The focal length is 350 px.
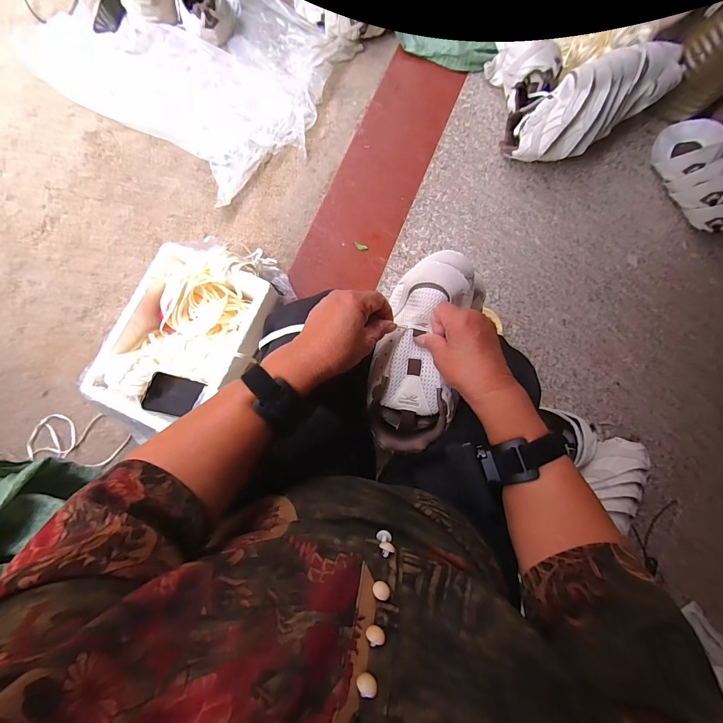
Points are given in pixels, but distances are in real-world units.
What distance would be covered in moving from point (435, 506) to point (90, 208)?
1081mm

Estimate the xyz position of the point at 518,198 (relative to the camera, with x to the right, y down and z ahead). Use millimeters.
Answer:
(433, -448, 955)

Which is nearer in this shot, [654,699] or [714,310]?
[654,699]

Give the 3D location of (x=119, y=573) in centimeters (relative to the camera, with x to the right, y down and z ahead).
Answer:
(-14.0, 12.3, 20.1)

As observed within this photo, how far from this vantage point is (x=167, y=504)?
25.5 cm

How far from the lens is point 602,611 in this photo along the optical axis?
0.24 metres

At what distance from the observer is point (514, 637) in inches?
7.86

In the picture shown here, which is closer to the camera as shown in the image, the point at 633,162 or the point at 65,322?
the point at 65,322

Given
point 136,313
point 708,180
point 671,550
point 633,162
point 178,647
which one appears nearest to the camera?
point 178,647

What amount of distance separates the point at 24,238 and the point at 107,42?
1.856 feet

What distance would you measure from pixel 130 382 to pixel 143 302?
163 millimetres

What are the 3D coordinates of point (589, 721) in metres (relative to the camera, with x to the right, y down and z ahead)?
(0.108, 0.171, 0.165)

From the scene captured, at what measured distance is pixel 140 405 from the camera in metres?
0.65

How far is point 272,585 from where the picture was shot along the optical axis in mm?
207

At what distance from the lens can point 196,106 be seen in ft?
3.03

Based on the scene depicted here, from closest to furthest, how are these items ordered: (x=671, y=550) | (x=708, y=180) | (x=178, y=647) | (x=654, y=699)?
(x=178, y=647), (x=654, y=699), (x=671, y=550), (x=708, y=180)

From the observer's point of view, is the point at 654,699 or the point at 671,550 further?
the point at 671,550

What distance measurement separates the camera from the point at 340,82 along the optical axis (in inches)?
37.97

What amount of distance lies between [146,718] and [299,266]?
2.658 feet

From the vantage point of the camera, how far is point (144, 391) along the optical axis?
66.3 cm

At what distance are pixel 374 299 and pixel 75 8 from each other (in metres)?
1.30

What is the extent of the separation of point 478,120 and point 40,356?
4.213 feet

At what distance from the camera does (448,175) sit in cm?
93.9
